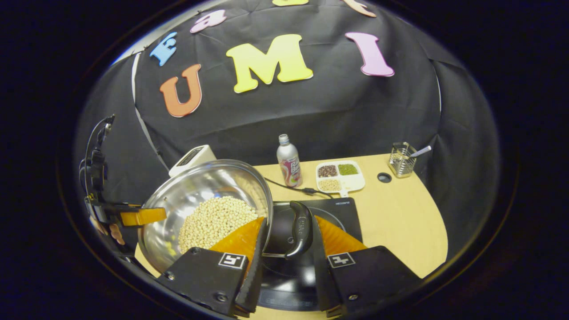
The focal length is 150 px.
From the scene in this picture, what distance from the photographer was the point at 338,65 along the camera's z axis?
0.44m

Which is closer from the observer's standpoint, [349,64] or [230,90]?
[349,64]

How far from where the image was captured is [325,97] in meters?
0.54

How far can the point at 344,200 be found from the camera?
32.6 centimetres

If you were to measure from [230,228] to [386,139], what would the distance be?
758mm

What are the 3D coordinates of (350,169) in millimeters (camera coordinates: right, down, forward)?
(230, 23, 475)

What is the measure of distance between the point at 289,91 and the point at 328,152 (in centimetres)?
37.7

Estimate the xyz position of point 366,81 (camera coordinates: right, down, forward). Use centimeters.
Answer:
(34.9, -41.0, 44.4)

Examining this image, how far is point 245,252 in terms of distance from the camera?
0.07m

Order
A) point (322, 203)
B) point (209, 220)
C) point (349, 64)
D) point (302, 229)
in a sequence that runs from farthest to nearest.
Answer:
point (349, 64), point (322, 203), point (209, 220), point (302, 229)

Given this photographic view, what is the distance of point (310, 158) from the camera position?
722mm

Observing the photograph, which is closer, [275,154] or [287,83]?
[287,83]

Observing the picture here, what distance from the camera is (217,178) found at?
0.757ft

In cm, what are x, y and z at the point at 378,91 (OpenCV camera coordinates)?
(41.5, -36.9, 45.5)

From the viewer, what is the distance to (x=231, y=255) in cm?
6.2

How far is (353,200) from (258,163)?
557mm

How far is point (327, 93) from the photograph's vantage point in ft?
1.72

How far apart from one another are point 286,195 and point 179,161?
0.48 metres

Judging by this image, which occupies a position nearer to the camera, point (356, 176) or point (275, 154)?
point (356, 176)

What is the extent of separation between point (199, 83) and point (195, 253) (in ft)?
2.59

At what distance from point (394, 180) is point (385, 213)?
160 millimetres

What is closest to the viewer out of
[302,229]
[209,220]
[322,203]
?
[302,229]

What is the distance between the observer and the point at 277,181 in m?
0.53
